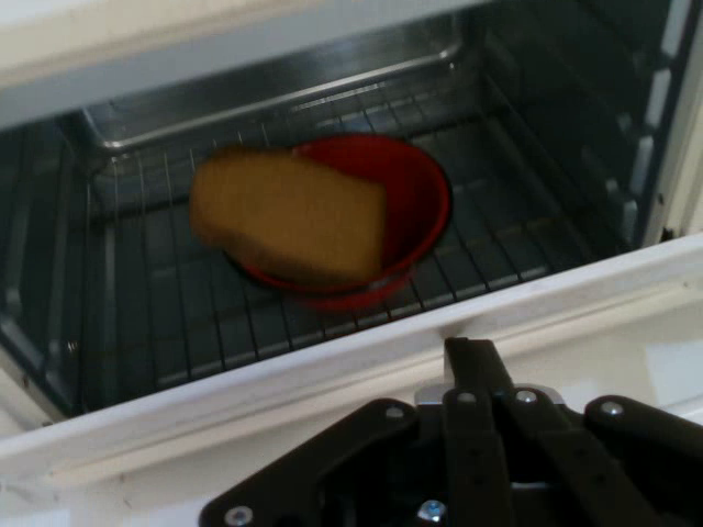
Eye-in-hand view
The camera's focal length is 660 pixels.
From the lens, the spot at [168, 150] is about 0.555 metres away.
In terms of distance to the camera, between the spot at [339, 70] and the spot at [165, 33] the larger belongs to the spot at [339, 70].
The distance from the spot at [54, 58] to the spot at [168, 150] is 0.329 metres.
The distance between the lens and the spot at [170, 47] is 0.236 metres.
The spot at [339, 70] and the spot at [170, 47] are 0.347 metres apart.
